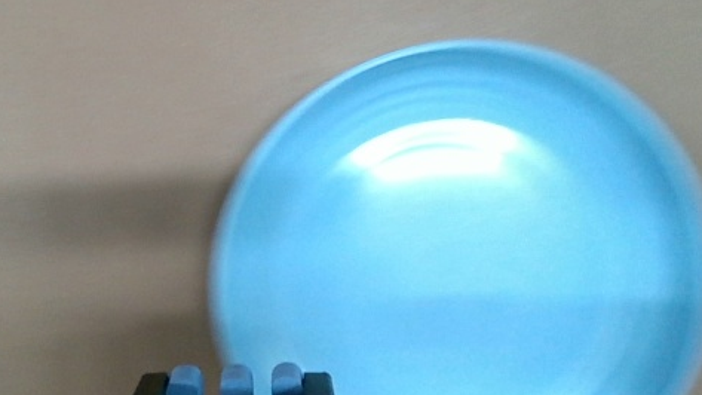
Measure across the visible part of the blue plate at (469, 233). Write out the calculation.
Actual size: about 19.3 cm
Edge pixels: (267, 134), (693, 376)
Apparent size = sqrt((693 - 267)^2 + (376 - 134)^2) = 490 px
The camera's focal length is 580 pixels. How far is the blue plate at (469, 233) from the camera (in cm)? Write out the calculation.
Distance = focal length * actual size / apparent size = 580 * 19.3 / 490 = 22.8 cm
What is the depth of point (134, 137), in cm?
25.1
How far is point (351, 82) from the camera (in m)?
0.225
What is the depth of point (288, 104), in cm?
24.7
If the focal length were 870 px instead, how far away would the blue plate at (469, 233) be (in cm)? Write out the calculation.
Distance = focal length * actual size / apparent size = 870 * 19.3 / 490 = 34.3 cm
